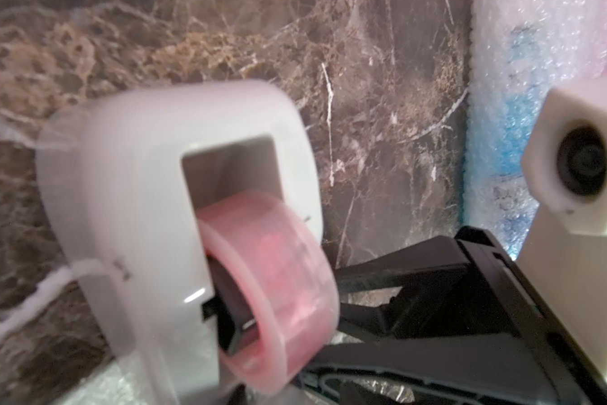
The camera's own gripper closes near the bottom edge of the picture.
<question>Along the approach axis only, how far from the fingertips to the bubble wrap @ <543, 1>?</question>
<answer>About 20.2 centimetres, forward only.</answer>
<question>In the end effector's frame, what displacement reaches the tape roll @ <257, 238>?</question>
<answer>To get to the tape roll @ <257, 238>: 0.8 centimetres to the left, 5.7 centimetres up and 0.5 centimetres back.</answer>
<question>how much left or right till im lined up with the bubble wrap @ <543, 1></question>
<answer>Roughly 18.1 centimetres to the right for the bubble wrap @ <543, 1>.</answer>
